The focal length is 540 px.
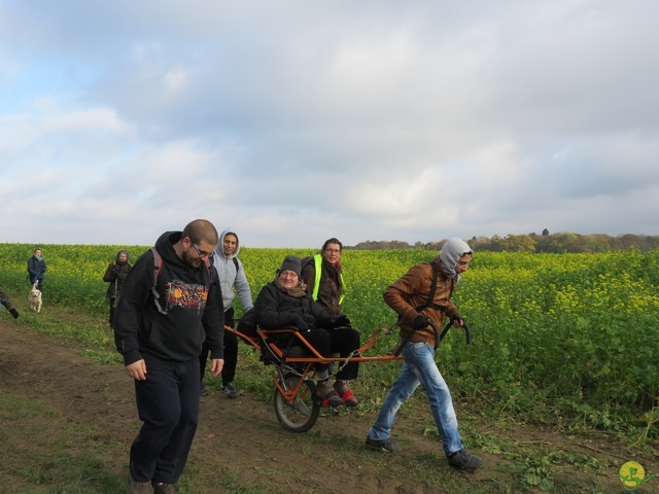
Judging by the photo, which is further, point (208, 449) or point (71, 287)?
point (71, 287)

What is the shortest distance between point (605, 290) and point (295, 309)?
7.69 meters

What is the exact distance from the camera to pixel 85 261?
30922 millimetres

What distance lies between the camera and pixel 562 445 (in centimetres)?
573

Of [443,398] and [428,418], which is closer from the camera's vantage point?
[443,398]

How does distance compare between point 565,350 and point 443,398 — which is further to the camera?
point 565,350

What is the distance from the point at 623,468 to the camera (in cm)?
502

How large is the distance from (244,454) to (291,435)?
69 centimetres

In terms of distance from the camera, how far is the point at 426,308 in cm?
511

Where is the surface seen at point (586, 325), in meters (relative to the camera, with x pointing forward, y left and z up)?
(7.00, -3.35, -1.03)

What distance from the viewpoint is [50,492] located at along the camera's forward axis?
4.18m

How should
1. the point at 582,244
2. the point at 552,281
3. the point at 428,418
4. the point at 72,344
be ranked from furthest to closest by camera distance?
the point at 582,244
the point at 552,281
the point at 72,344
the point at 428,418

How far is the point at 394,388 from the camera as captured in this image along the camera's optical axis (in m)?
5.34

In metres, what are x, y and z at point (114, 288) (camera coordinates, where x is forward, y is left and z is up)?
(13.65, 5.47, -1.06)

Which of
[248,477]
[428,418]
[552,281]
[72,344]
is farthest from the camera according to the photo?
[552,281]

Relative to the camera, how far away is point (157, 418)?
12.7ft

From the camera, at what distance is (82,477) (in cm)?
450

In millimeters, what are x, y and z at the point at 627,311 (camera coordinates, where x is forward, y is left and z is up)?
(8219, -4570, -987)

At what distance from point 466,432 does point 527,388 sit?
5.62ft

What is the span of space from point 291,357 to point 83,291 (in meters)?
13.9

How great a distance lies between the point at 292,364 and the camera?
582 cm

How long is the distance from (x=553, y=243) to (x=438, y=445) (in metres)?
26.9

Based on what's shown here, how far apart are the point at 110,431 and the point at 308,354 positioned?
2.27m
